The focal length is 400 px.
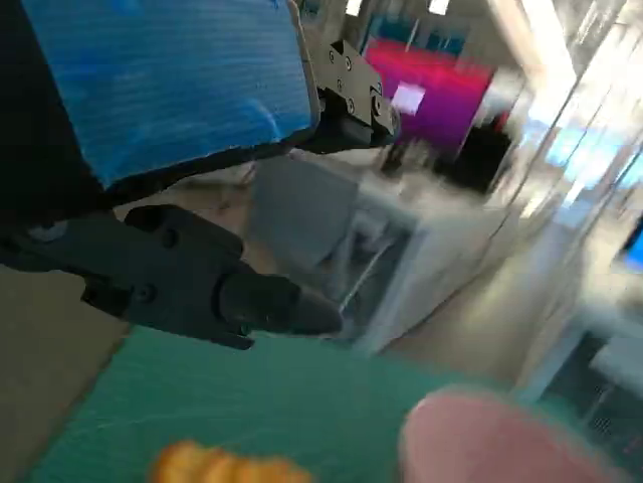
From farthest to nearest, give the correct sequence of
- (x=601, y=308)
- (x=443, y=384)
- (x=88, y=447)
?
1. (x=601, y=308)
2. (x=443, y=384)
3. (x=88, y=447)

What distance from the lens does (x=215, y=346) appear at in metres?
0.431

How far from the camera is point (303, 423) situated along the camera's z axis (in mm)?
380

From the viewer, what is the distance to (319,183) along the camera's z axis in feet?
3.850

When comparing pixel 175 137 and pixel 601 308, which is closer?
pixel 175 137

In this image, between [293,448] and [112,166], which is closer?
[112,166]

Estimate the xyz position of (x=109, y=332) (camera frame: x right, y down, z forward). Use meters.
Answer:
(-0.210, 0.088, 0.390)

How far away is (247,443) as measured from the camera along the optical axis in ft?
1.102

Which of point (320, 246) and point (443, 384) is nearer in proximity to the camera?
point (443, 384)

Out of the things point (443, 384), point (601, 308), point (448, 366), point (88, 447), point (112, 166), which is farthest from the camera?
point (448, 366)

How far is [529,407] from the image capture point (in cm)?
56.0

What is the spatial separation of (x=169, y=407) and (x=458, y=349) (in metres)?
1.421

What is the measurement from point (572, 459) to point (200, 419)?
1.030 ft

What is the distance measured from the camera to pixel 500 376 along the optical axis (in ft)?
4.814

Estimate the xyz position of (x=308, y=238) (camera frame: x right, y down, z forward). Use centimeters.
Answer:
(-3.5, -1.6, 122.4)

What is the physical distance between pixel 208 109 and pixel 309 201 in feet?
3.763

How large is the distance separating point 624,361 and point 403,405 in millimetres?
742

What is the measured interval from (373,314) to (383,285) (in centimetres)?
10.4

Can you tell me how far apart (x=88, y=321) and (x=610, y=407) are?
3.621 ft

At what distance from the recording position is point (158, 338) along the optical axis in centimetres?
40.9

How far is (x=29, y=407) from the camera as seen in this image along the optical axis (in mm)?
292

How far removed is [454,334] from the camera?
1.642 m

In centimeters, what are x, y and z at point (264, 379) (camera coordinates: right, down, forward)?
(-5.8, 14.3, 41.5)
